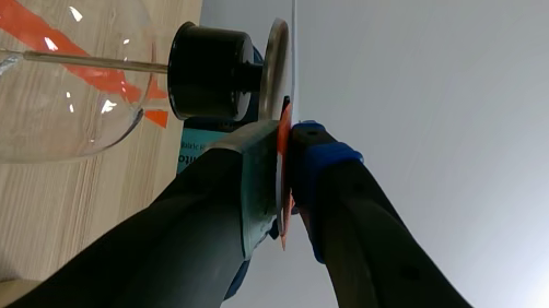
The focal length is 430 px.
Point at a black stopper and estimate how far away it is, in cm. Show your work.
Pixel: (214, 74)
Opposite edges: (210, 117), (219, 30)
Apparent span = √((219 − 210)² + (117 − 30)²) = 87 px
Actual span ≈ 3.5 cm
Distance = focal length × actual span / apparent span = 430 × 3.5 / 87 = 17.3 cm
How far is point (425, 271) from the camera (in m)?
0.067
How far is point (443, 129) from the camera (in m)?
1.087
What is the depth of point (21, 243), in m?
0.268
